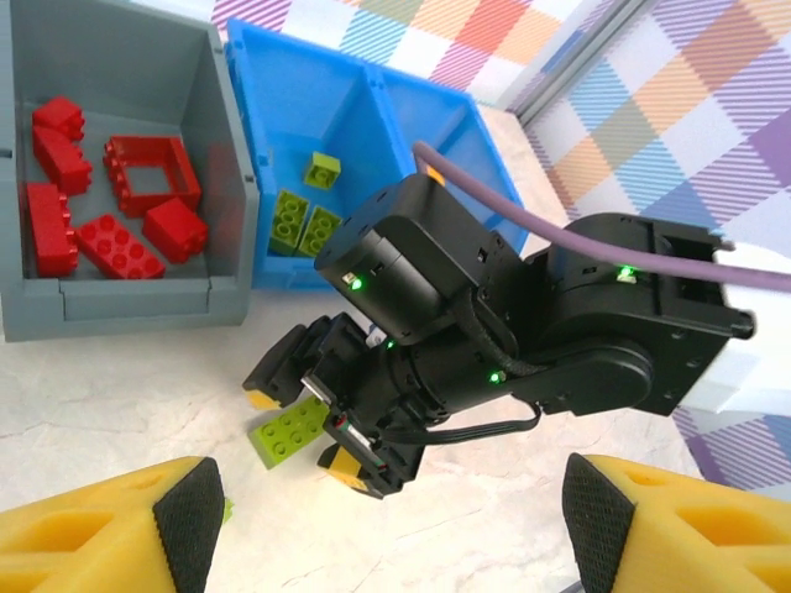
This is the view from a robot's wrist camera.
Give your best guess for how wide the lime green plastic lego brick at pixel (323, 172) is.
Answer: Measured across, the lime green plastic lego brick at pixel (323, 172) comes to 33 mm.
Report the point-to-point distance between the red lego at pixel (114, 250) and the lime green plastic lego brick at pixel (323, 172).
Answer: The distance from the red lego at pixel (114, 250) to the lime green plastic lego brick at pixel (323, 172) is 234 mm.
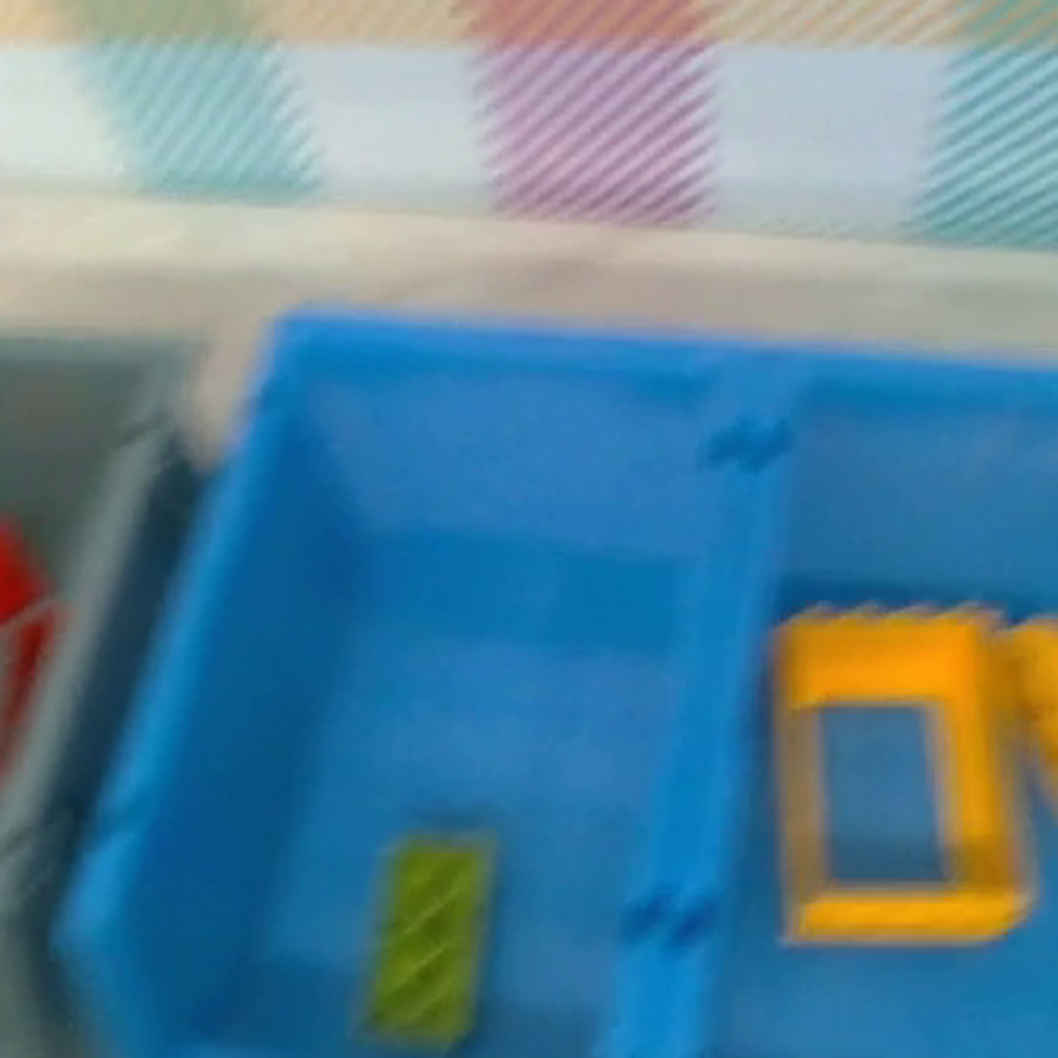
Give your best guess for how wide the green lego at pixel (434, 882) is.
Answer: Measured across, the green lego at pixel (434, 882) comes to 34 mm.
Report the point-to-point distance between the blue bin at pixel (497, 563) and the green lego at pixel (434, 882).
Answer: The distance from the blue bin at pixel (497, 563) to the green lego at pixel (434, 882) is 130 mm.
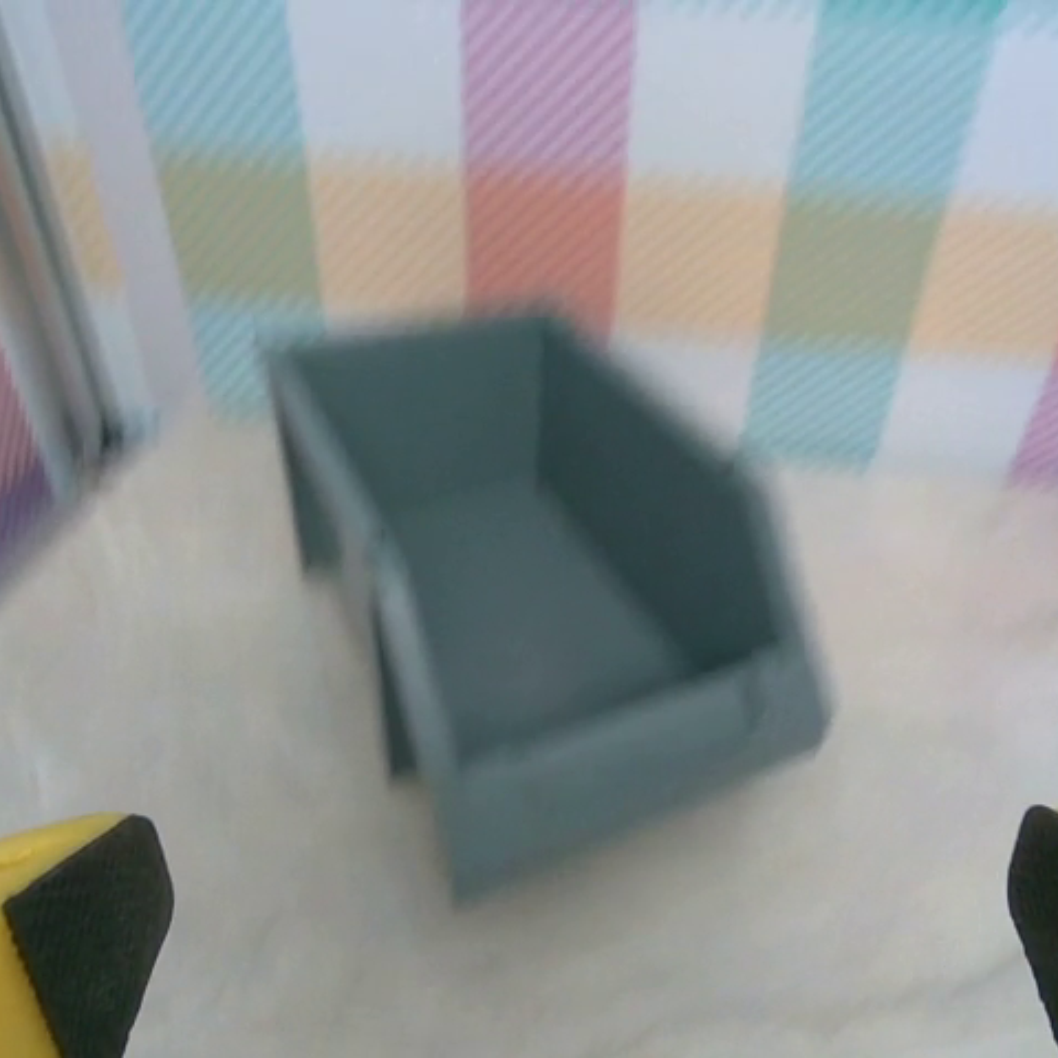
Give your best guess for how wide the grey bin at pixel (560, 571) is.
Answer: Measured across, the grey bin at pixel (560, 571) comes to 150 mm.
